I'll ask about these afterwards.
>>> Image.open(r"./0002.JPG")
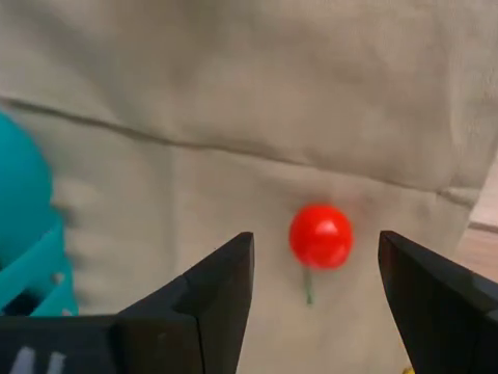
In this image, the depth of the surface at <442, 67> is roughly 10.4 cm.
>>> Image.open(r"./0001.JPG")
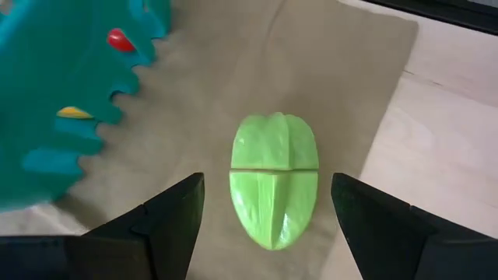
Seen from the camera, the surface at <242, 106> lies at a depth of 18.4 cm.
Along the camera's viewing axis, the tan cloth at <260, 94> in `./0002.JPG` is 12.3 cm out.
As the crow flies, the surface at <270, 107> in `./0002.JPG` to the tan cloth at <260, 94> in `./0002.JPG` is 0.6 cm.
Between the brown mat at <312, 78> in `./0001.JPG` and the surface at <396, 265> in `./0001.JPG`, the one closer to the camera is the surface at <396, 265> in `./0001.JPG`.
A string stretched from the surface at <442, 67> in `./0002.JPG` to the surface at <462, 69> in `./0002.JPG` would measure 0.6 cm.
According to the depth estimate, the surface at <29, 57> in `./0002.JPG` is 14.1 cm from the camera.
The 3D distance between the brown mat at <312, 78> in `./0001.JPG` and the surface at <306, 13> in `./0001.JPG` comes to 5.6 cm.
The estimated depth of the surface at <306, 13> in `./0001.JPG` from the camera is 19.6 cm.
